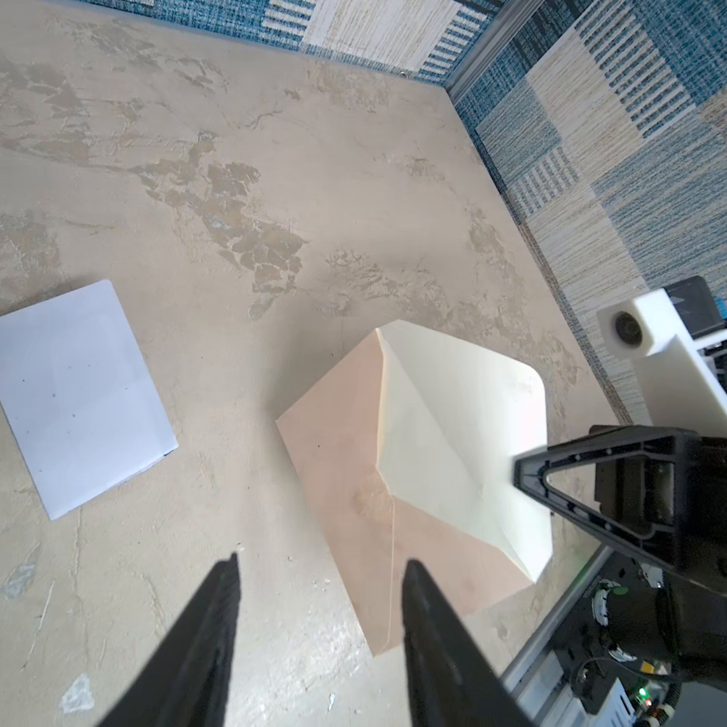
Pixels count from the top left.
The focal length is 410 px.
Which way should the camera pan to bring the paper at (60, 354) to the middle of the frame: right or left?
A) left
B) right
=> A
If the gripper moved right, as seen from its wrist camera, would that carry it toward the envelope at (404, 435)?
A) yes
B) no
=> A
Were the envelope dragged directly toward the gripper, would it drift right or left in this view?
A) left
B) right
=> A
